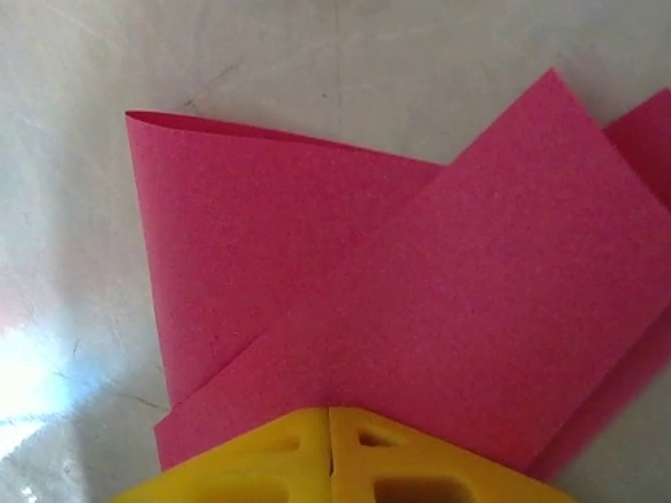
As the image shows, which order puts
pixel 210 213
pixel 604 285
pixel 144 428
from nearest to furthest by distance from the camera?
pixel 604 285, pixel 210 213, pixel 144 428

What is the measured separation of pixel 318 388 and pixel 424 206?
3.3 cm

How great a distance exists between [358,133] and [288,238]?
0.058 ft

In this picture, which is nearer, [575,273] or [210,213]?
[575,273]

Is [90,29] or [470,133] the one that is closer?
[470,133]

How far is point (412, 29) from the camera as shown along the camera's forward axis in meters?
0.063

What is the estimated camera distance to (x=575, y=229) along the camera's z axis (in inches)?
2.39

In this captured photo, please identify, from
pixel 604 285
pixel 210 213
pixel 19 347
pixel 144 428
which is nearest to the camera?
pixel 604 285

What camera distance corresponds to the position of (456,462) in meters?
0.075

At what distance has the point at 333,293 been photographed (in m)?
0.081

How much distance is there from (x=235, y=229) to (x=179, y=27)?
0.028 meters

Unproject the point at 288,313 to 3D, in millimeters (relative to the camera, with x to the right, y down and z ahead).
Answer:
(-6, 8, 86)

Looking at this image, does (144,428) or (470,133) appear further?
(144,428)

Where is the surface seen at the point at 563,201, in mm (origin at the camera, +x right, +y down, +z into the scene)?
(22, -5, 60)

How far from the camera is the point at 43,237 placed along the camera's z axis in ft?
0.419

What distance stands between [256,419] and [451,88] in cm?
6.1

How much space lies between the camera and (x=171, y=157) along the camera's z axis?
8.7 cm

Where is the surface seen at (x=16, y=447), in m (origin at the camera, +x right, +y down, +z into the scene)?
(-0.096, 0.059, 0.191)

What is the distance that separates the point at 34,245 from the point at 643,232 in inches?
4.65

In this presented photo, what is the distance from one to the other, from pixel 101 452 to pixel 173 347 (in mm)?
64

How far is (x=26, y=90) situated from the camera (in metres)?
0.110

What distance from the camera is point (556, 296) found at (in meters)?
0.064

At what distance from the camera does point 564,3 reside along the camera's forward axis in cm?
5.4
